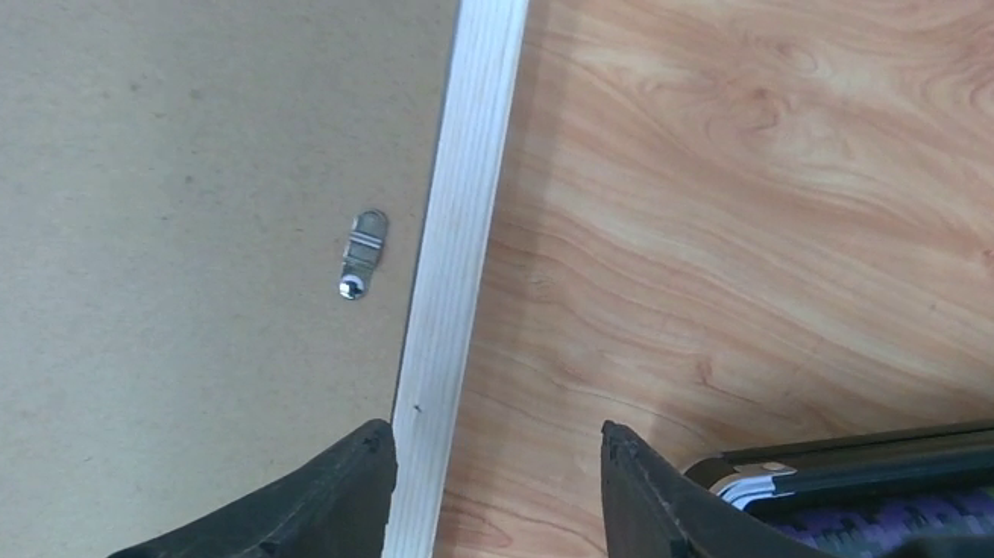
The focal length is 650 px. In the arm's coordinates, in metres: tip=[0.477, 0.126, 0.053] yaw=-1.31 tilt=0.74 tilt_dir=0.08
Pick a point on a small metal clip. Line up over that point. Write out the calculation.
Small metal clip: pixel (366, 241)
Going straight down, the gripper lands at: (477, 403)
Error right in the picture: about -0.028 m
Error up in the picture: about 0.046 m
Picture right, in the arm's axes = (cos(yaw), sin(yaw)) = (cos(-1.31), sin(-1.31)) = (0.258, -0.966)
Picture up, in the arm's axes = (-sin(yaw), cos(yaw)) = (0.966, 0.258)
Move = error right * picture right + error up * picture up = -0.028 * (0.258, -0.966) + 0.046 * (0.966, 0.258) = (0.037, 0.039) m
Target = tip + move = (0.477, 0.126) + (0.037, 0.039) = (0.514, 0.165) m
Distance to move = sqrt(0.037^2 + 0.039^2) = 0.054 m
Lined up to begin with (within 0.02 m)? 0.054 >= 0.02, so no
